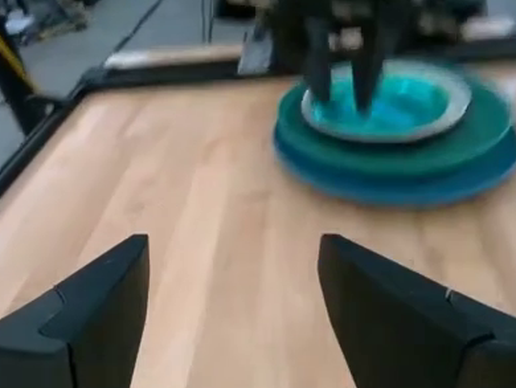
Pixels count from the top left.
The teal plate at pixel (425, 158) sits 43.8 cm from the camera.
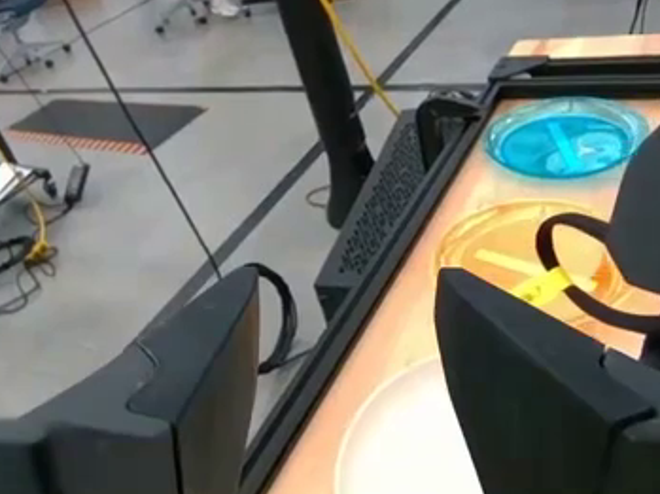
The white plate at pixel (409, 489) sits 37.0 cm from the camera.
